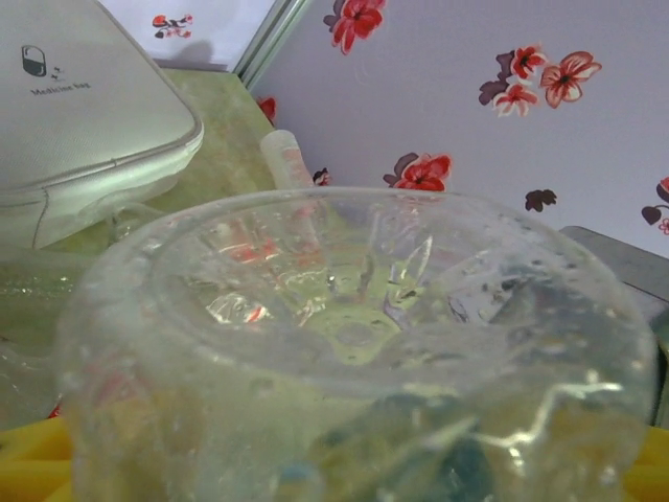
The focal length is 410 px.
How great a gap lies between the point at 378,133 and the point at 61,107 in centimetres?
45.5

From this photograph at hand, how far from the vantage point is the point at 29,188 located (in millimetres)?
306

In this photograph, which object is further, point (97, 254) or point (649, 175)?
point (649, 175)

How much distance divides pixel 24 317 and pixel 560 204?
0.629 meters

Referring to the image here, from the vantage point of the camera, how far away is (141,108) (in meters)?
0.417

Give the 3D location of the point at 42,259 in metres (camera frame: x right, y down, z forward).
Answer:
(-0.267, 0.008, 0.371)

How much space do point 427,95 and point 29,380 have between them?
591 mm

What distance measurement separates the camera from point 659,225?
0.515 metres

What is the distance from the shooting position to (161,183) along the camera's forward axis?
1.501 feet

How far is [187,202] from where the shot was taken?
0.514 metres

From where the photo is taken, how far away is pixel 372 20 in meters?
0.631

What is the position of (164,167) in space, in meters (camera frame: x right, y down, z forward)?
(-0.177, -0.086, 0.427)

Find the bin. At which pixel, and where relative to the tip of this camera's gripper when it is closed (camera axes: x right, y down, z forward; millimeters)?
(84, 105), offset (-231, -164, 279)

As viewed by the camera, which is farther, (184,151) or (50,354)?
(184,151)

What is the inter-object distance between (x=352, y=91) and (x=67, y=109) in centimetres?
44.1

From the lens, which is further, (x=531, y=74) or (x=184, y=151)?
(x=531, y=74)

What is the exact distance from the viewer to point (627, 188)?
521 millimetres

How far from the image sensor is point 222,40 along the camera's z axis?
2.214 feet
